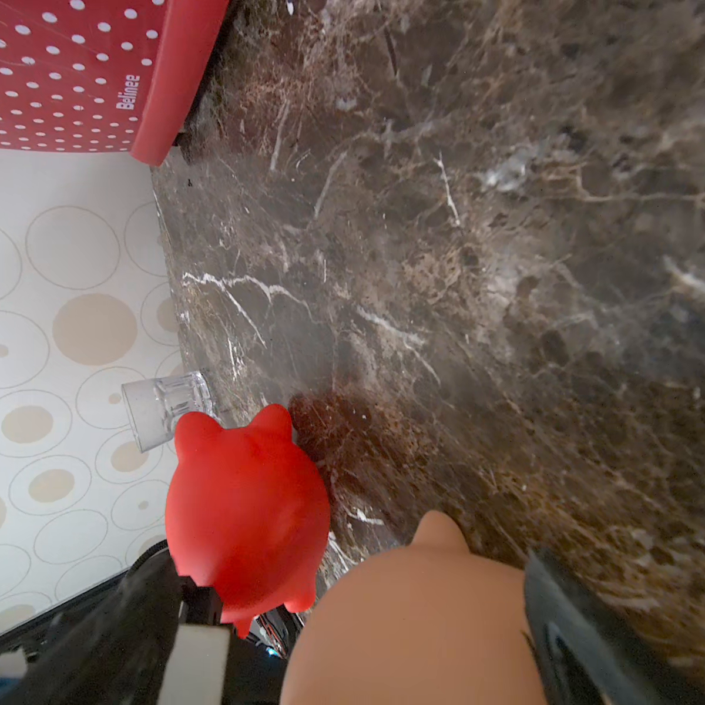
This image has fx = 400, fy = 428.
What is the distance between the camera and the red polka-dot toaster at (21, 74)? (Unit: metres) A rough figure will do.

Close to 0.23 m.

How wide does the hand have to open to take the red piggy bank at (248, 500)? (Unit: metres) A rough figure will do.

Roughly 0.10 m.

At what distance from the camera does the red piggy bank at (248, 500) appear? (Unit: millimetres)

231 mm.

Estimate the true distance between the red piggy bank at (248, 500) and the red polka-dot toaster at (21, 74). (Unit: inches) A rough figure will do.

Just about 11 in.

